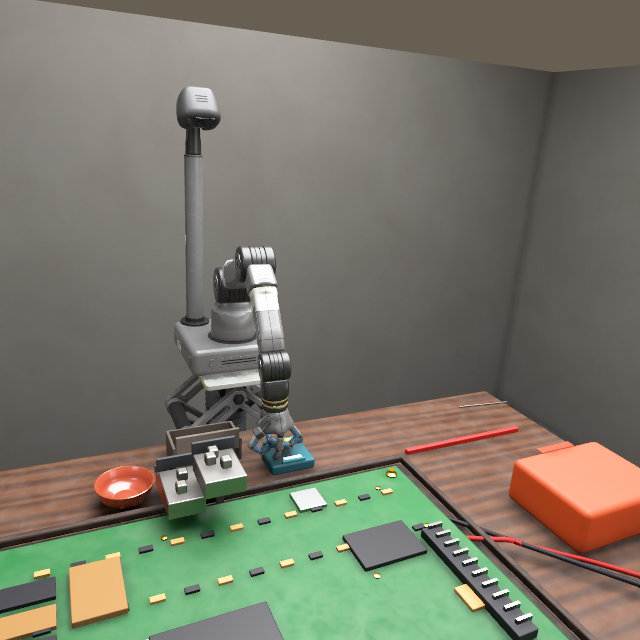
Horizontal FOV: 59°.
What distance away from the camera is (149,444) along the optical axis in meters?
2.627

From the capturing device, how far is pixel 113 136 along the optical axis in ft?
7.088

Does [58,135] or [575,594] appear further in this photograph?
[58,135]

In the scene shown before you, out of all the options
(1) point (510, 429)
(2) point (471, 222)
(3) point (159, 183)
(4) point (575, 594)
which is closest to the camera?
(4) point (575, 594)

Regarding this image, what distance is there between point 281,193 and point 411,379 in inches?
51.47

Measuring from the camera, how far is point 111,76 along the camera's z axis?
2095 millimetres

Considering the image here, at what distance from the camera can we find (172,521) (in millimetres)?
1075

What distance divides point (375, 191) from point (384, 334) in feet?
2.474

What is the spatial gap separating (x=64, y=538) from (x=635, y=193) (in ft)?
8.637

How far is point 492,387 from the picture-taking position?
346.7 cm

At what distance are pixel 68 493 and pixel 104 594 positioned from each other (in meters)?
0.384

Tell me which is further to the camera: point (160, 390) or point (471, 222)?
point (471, 222)

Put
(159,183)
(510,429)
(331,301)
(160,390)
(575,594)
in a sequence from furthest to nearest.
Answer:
(331,301), (160,390), (159,183), (510,429), (575,594)

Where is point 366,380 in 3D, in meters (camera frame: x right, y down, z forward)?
(0.250, 0.326, 3.042)

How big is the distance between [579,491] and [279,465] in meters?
0.644

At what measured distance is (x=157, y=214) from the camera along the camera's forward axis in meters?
2.318

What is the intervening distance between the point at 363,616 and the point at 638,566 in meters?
0.593

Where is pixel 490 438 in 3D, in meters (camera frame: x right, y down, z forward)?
(0.466, 0.324, 1.544)

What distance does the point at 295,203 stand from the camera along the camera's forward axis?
2554mm

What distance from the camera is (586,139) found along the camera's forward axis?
2.779 metres

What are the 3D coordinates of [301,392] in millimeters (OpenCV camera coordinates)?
(-95, 371, 2890)

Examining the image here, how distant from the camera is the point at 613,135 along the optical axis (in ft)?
8.676

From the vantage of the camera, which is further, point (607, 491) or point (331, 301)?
point (331, 301)
